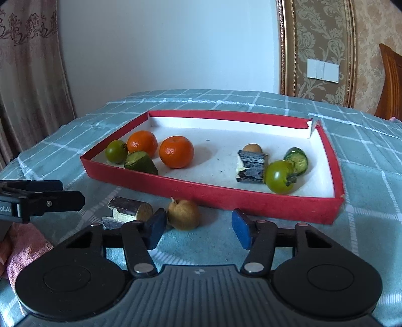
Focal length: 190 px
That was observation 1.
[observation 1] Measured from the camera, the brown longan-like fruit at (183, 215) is 0.152 m away.
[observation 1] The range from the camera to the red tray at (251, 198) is 0.151 m.
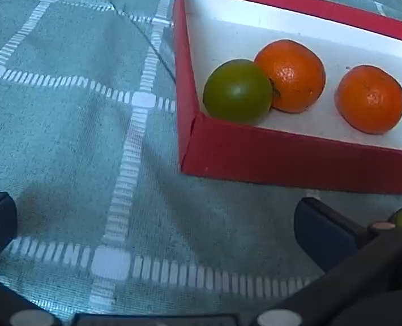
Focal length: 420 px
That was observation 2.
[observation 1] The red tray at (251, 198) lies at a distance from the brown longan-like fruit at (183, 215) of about 0.058 m.
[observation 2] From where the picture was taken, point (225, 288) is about 0.152 m away.
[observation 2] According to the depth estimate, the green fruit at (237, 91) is 0.204 m from the camera.
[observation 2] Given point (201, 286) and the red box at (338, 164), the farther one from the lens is the red box at (338, 164).
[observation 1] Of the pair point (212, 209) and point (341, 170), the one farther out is point (341, 170).
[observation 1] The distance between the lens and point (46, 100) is 0.793 m.
